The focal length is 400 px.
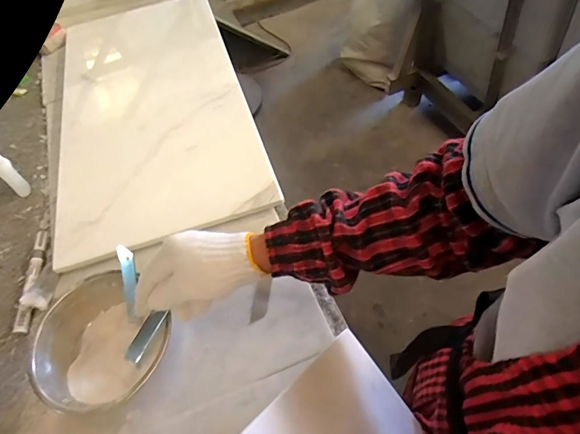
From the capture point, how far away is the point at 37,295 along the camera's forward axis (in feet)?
1.616

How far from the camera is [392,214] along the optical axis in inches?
13.50

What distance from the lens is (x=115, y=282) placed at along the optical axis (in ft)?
1.514

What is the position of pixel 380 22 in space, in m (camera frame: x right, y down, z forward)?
(0.419, -0.902, 1.843)

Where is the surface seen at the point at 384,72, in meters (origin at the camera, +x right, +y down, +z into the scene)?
(0.467, -0.711, 1.960)

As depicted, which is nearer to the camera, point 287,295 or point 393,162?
point 287,295

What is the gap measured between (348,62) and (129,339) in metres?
2.045

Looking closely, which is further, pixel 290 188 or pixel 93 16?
pixel 290 188

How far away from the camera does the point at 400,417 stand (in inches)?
15.77

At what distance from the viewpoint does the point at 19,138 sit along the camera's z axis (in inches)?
27.95

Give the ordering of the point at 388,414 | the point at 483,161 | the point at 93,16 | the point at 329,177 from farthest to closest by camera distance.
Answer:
the point at 329,177
the point at 93,16
the point at 388,414
the point at 483,161

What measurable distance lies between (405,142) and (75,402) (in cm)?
144.7

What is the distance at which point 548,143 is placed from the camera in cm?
21.3

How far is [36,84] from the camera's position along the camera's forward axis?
799 millimetres

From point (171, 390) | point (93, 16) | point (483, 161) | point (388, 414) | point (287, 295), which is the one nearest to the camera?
point (483, 161)

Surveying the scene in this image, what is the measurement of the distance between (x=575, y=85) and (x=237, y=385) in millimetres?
382

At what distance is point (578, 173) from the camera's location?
0.200 m

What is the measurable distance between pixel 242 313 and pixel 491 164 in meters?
0.321

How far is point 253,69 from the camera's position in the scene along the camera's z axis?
2267 mm

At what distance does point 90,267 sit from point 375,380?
15.01 inches

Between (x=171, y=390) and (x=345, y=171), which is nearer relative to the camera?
(x=171, y=390)

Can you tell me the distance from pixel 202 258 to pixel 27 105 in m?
0.632

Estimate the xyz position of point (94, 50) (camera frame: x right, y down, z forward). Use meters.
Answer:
(-0.392, -0.334, 0.791)
